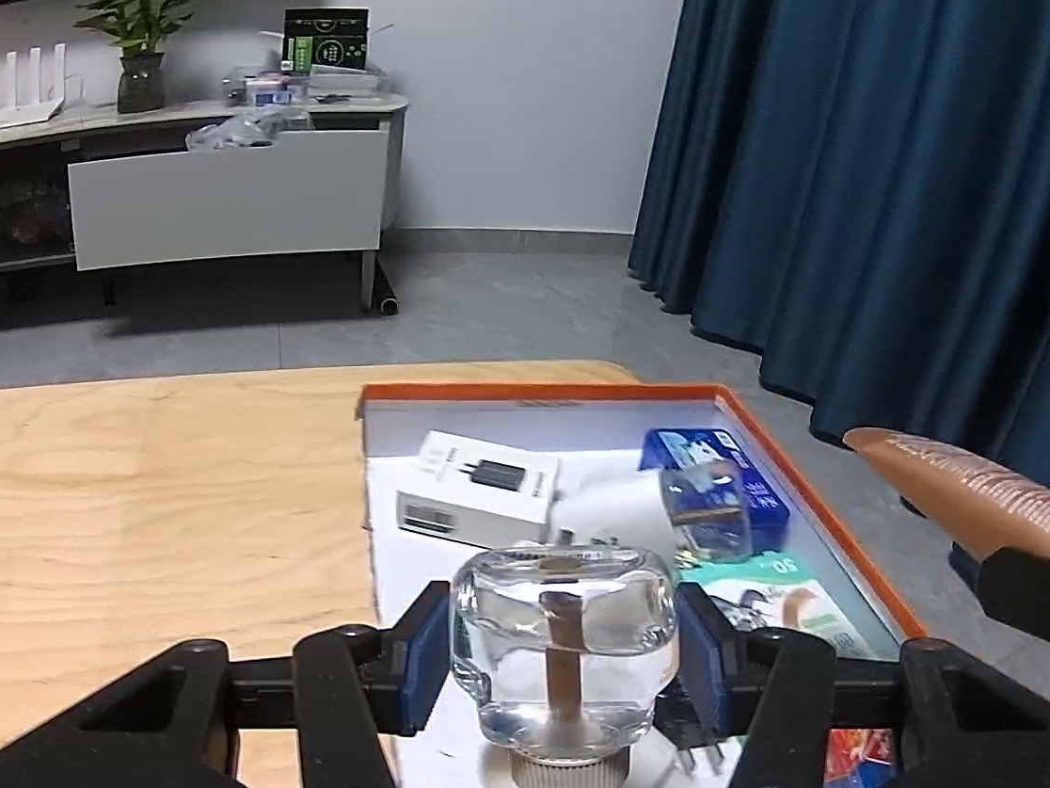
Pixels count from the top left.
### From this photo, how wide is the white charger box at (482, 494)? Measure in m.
0.077 m.

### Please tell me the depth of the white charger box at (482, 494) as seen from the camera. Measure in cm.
34.5 cm.

